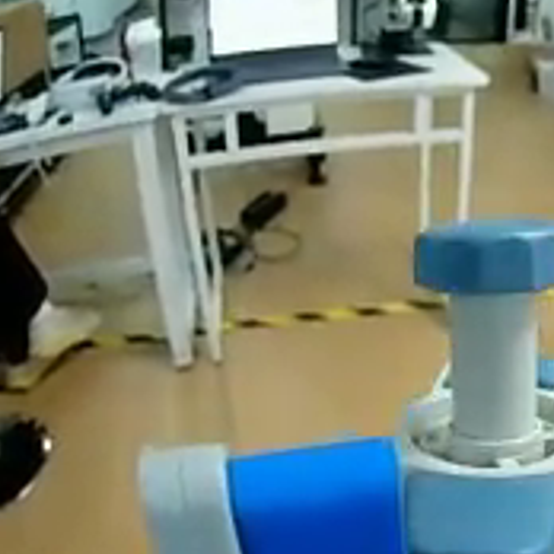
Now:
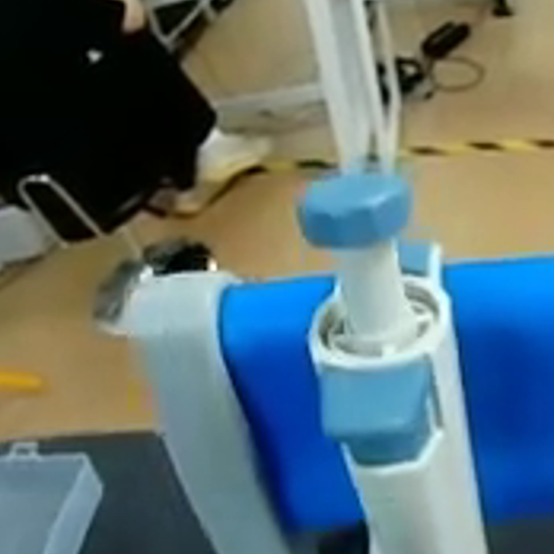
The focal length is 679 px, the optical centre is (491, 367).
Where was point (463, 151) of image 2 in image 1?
[287, 322]
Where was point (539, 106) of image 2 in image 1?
[356, 274]
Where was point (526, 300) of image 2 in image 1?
hidden
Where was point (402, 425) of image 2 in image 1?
moved
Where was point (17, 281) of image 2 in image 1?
out of view
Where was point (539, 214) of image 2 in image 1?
[366, 382]
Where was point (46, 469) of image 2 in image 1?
out of view
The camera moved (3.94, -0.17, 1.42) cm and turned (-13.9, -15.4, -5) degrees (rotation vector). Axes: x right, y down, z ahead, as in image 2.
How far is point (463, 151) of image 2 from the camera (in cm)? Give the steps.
Same point in image 1: (287, 322)
Lens distortion: too large to triangulate
Depth by eye ≈ 195.0 cm
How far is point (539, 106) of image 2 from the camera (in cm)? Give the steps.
Same point in image 1: (356, 274)
Lens distortion: too large to triangulate
Depth by eye ≈ 209.6 cm
